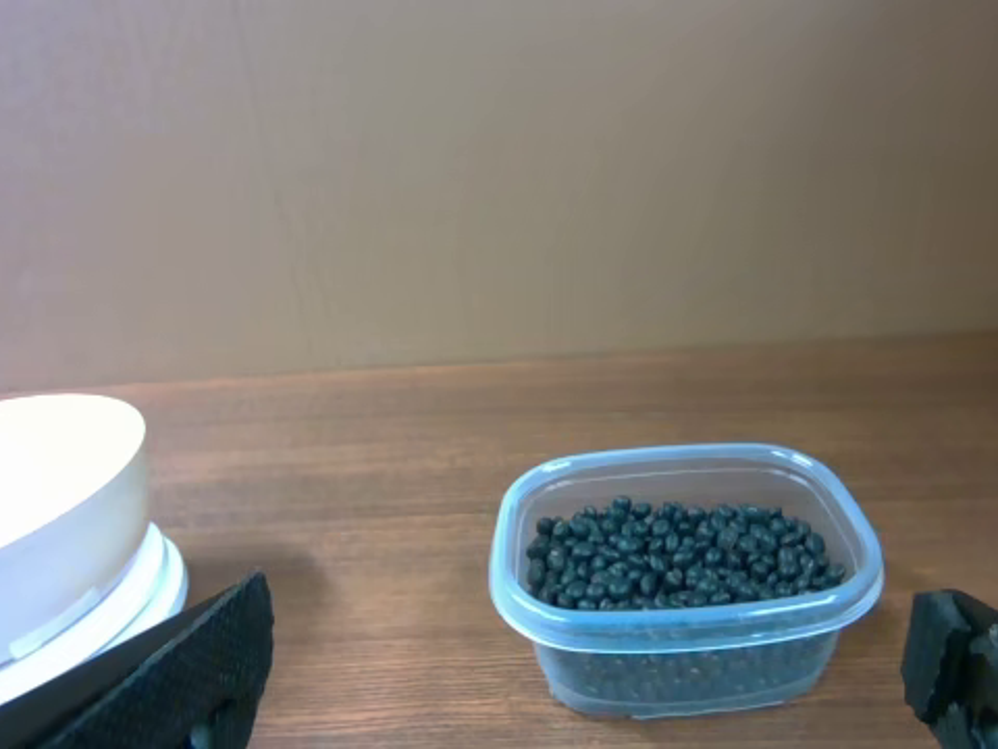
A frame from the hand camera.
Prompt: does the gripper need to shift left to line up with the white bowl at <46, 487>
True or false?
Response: true

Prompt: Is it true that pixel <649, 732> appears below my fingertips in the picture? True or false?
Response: true

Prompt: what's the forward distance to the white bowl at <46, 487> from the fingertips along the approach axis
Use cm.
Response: 23.2 cm

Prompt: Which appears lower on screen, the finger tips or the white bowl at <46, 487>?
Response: the finger tips

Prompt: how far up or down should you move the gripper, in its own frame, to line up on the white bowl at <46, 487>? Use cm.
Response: down: 13.8 cm

